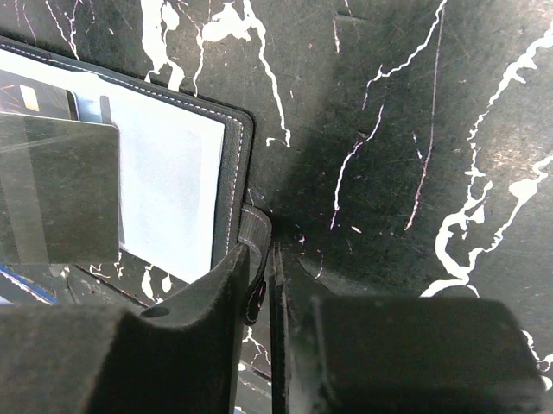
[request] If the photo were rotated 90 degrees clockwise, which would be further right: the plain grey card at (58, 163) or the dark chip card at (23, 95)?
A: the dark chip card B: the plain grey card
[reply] A: the dark chip card
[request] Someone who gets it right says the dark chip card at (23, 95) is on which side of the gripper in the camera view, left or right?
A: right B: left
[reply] B: left
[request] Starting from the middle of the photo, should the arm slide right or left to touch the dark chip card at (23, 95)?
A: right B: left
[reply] B: left
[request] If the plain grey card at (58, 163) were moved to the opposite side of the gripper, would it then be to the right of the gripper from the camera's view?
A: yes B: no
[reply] A: yes
